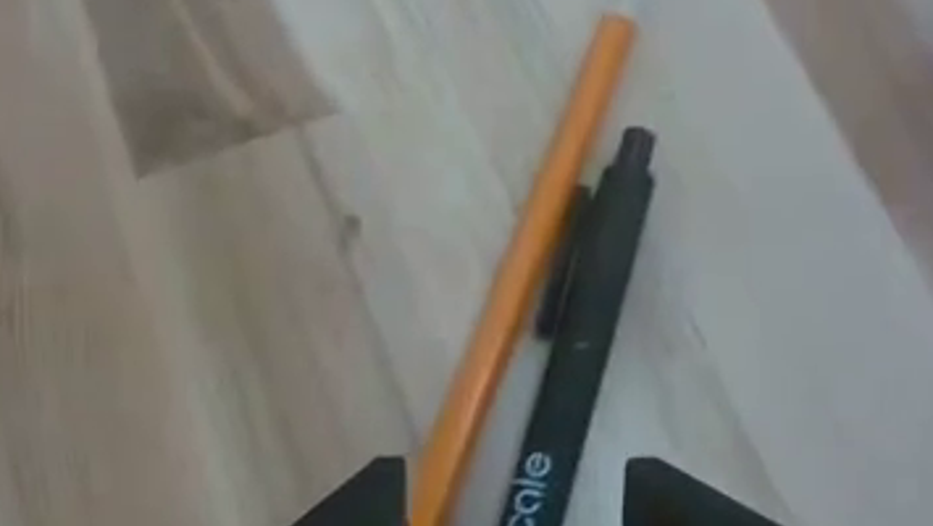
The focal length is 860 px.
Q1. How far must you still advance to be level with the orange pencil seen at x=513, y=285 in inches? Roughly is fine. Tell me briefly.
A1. Looks like 2 inches.

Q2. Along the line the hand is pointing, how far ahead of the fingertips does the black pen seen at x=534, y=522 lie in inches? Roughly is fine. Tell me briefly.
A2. 1 inch more.

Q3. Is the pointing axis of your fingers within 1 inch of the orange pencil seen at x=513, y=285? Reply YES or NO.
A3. YES

